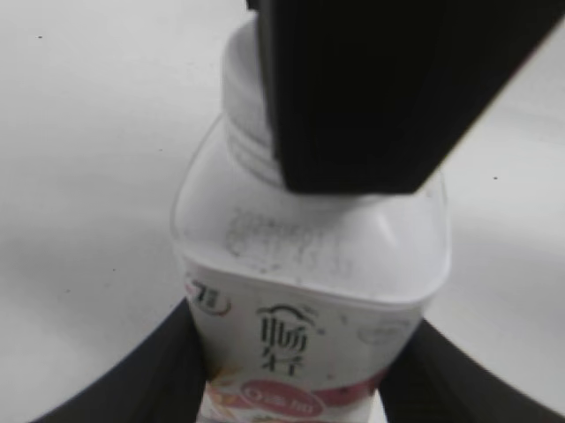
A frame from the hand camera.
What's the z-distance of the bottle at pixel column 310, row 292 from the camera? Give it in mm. 70 mm
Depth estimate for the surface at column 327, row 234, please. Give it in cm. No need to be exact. 7 cm
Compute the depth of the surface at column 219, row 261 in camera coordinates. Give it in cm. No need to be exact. 7 cm
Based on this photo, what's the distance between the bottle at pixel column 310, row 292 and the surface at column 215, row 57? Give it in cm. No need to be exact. 25 cm
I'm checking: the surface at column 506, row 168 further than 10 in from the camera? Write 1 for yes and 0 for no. 0
